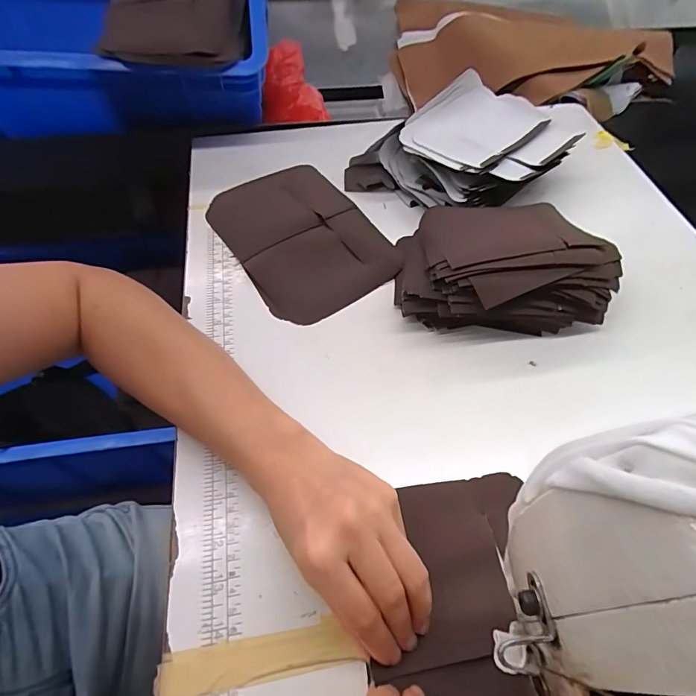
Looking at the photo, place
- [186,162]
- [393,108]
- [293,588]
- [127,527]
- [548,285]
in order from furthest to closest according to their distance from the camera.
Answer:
[393,108]
[186,162]
[127,527]
[548,285]
[293,588]

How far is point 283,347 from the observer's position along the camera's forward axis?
0.361 metres

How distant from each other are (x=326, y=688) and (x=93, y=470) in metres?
0.491

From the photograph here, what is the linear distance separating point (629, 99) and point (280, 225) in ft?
1.660

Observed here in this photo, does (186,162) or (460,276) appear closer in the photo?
(460,276)

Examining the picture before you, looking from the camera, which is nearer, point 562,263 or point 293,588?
point 293,588

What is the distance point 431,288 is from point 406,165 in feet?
0.611

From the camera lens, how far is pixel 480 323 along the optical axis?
362mm

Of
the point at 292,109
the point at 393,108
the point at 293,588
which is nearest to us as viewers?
the point at 293,588

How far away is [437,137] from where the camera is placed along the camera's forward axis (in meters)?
0.478

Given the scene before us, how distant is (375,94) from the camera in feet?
2.266

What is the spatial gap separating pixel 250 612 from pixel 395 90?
0.726 meters

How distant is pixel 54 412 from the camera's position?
697mm

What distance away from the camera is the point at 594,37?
75.0 cm

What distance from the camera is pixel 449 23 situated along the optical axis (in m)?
0.683

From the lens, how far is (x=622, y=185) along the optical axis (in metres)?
0.476

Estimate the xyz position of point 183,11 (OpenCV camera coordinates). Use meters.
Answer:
(-0.189, -0.387, 0.492)

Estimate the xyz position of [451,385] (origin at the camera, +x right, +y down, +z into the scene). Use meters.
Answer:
(0.086, 0.031, 0.358)

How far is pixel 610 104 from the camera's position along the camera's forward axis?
56.7cm

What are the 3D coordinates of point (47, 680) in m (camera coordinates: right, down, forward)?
(-0.236, 0.261, 0.336)

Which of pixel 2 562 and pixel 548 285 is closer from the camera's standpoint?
pixel 548 285

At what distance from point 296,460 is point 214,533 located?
0.080 meters

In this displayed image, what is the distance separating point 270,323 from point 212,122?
325 millimetres
